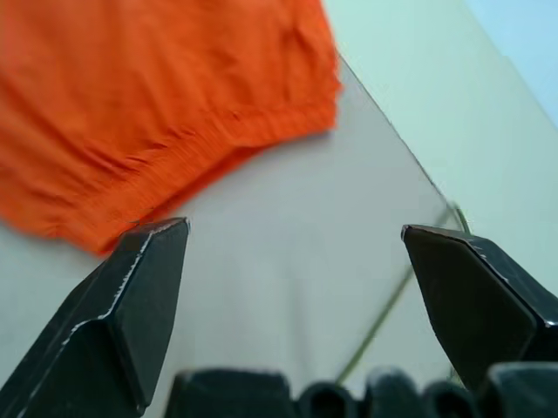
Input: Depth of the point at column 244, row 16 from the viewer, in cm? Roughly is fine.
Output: 29 centimeters
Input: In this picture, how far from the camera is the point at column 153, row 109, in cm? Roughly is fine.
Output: 24 centimeters
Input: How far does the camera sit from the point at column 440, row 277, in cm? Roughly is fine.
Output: 8 centimeters
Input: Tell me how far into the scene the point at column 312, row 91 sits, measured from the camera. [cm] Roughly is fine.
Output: 32 centimeters
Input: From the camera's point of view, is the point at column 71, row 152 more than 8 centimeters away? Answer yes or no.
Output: Yes
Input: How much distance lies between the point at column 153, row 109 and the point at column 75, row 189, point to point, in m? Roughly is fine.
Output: 0.08 meters
